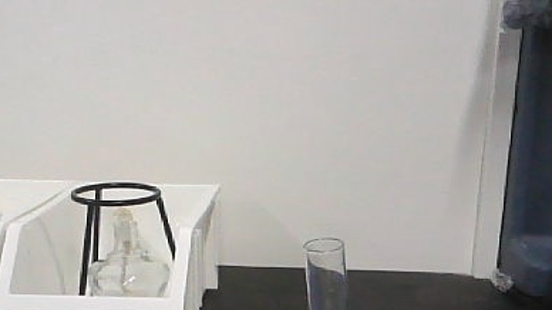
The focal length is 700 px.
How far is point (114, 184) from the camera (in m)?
0.687
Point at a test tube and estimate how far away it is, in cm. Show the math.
Position in the image: (326, 260)
Opposite edges: (309, 308), (348, 305)
Span in pixels = sqrt((348 - 309)^2 + (308 - 305)^2) = 39 px
Actual span ≈ 1.9 cm
Depth = focal length * actual span / span in pixels = 700 * 1.9 / 39 = 34.1 cm
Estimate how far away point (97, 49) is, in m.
0.787
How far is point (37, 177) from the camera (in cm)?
83.4
